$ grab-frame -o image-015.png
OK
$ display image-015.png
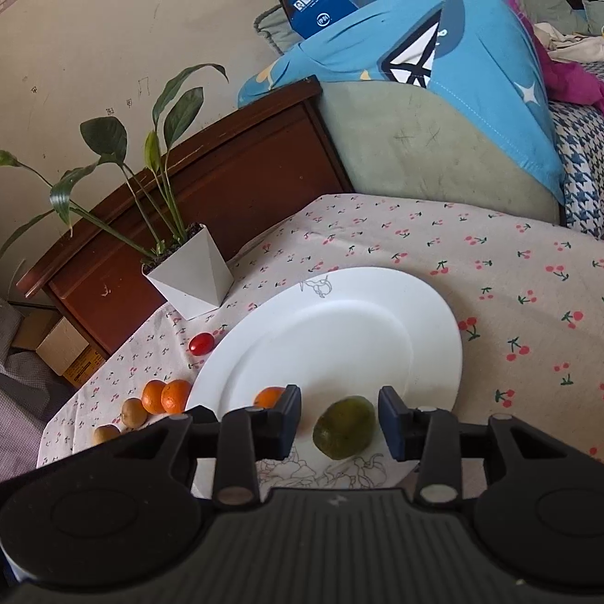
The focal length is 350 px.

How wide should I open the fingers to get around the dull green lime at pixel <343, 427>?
About 36 millimetres.
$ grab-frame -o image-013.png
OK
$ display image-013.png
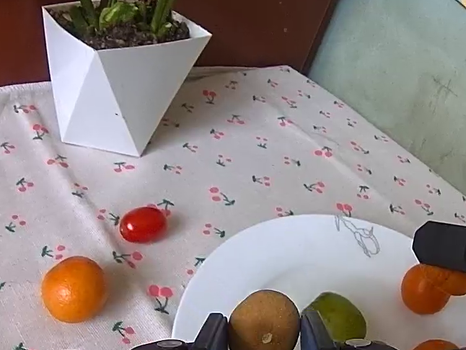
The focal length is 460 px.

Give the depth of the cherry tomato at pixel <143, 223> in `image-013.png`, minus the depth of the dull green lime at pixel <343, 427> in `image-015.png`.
78 millimetres.
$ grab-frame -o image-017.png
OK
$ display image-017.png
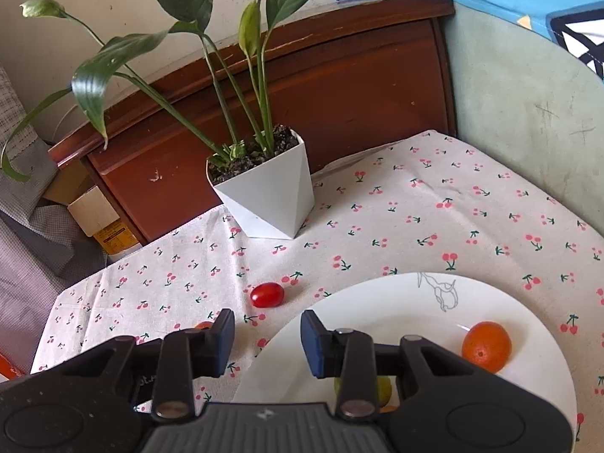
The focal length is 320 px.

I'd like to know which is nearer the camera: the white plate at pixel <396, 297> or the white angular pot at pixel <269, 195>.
The white plate.
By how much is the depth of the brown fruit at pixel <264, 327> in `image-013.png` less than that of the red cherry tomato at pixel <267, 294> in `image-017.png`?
100 millimetres.
